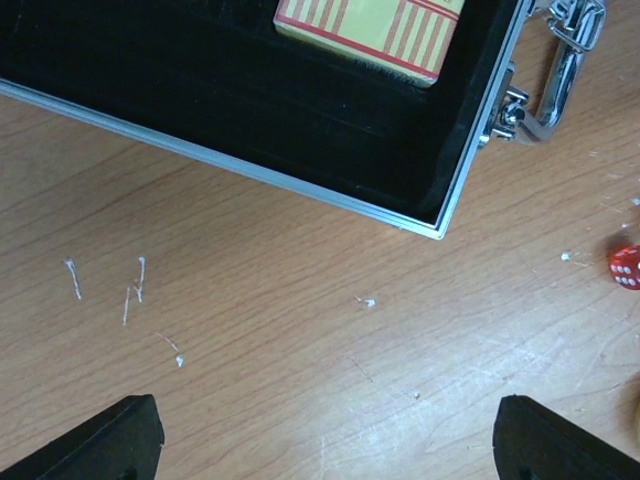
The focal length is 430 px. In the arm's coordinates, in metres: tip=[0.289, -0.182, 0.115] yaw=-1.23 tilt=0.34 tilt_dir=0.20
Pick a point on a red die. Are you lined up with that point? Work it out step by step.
Red die: pixel (639, 267)
Where the gripper would land: (316, 321)
Gap right in the picture ≈ 0.139 m
Gap up in the picture ≈ 0.026 m
Picture right, in the arm's axes = (cos(yaw), sin(yaw)) = (cos(-1.23), sin(-1.23)) = (0.334, -0.942)
Picture up, in the arm's axes = (-sin(yaw), cos(yaw)) = (0.942, 0.334)
Move = gap right * picture right + gap up * picture up = 0.139 * (0.334, -0.942) + 0.026 * (0.942, 0.334) = (0.071, -0.122) m
New position = tip + move = (0.289, -0.182) + (0.071, -0.122) = (0.360, -0.304) m
Distance to move = sqrt(0.071^2 + (-0.122)^2) = 0.141 m
Lined up (within 0.02 m)? 0.141 >= 0.02, so no
